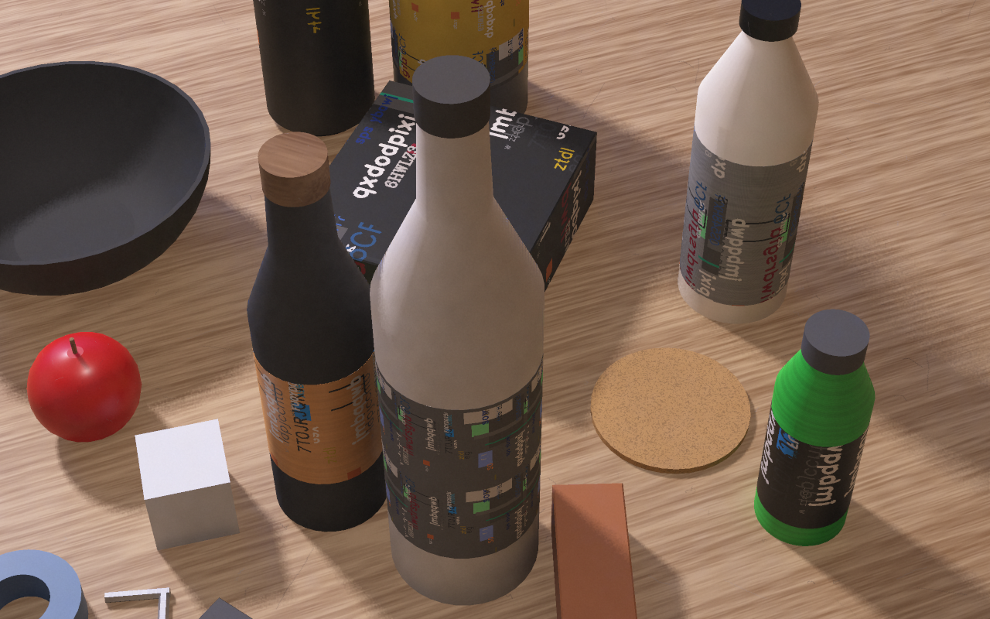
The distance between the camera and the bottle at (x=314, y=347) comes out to 762 millimeters.
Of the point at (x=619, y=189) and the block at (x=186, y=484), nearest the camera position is the block at (x=186, y=484).
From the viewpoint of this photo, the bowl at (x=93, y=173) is 1046 millimeters away.
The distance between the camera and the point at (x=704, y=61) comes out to 1134 millimeters.
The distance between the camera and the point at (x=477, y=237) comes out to 679 millimeters.
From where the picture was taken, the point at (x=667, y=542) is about 857 millimeters away.
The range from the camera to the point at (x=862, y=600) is 832 millimeters.
